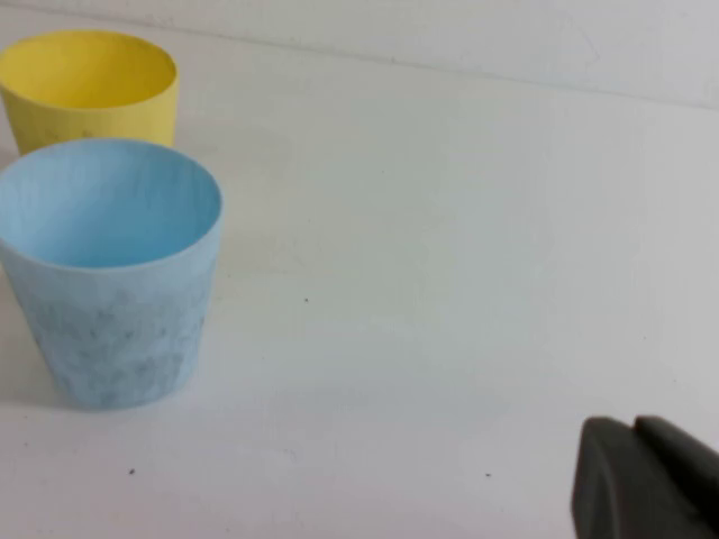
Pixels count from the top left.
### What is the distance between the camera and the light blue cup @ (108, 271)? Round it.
roughly 8 inches

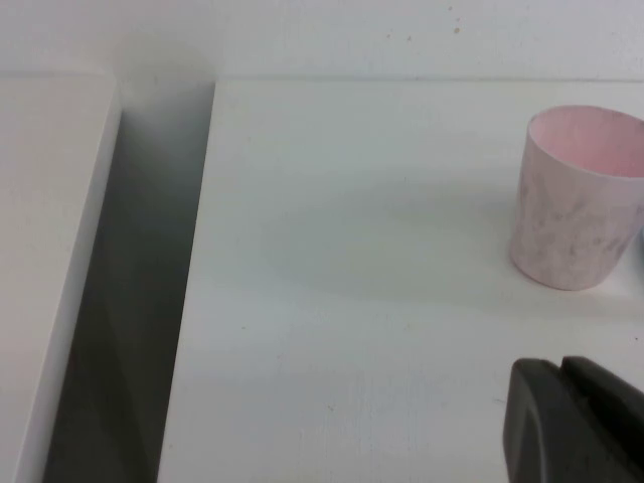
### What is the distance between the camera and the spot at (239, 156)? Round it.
roughly 18 inches

